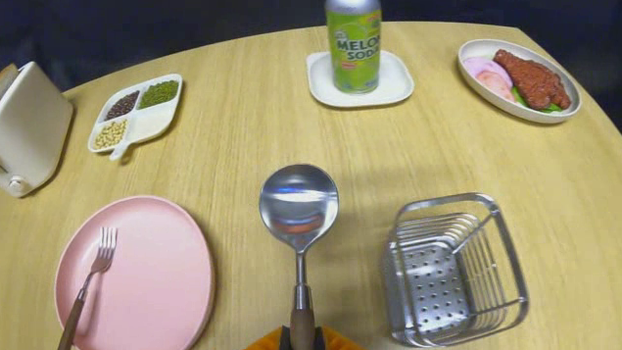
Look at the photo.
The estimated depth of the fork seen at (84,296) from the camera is 25.3 cm.
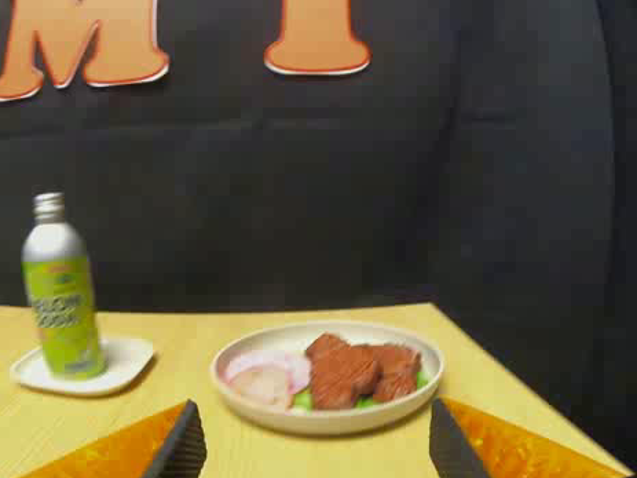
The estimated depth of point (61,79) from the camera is 64.0 cm.
